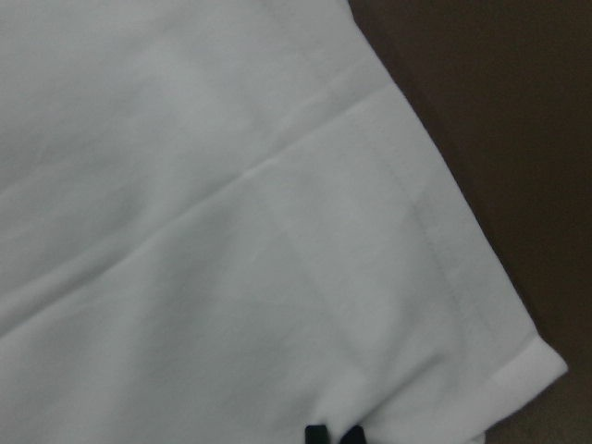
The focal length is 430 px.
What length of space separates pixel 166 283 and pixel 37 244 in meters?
0.047

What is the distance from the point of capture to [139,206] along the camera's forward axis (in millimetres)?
150

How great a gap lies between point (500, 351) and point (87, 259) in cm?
15.2

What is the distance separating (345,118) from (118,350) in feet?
0.377

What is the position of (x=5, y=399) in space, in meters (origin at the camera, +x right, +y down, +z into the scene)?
(-0.097, 0.059, 0.141)

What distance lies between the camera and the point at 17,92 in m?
0.148

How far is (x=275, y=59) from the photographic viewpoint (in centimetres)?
16.0

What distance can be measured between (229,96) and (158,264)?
65mm

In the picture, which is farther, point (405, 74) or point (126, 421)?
point (405, 74)

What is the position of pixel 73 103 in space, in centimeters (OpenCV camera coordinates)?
(-7.9, -4.2, 15.2)

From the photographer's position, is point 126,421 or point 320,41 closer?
point 126,421

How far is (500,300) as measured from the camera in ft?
0.531

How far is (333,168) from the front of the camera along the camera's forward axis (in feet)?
0.523

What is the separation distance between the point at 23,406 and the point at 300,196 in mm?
117

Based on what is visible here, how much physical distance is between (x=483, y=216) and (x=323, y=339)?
7.9 centimetres

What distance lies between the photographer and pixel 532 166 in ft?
0.563

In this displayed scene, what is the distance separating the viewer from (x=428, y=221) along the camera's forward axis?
16.0 centimetres

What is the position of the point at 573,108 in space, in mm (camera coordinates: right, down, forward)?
(113, -46, 175)

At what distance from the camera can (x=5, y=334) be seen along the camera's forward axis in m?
0.142

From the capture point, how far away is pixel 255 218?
15.3 centimetres
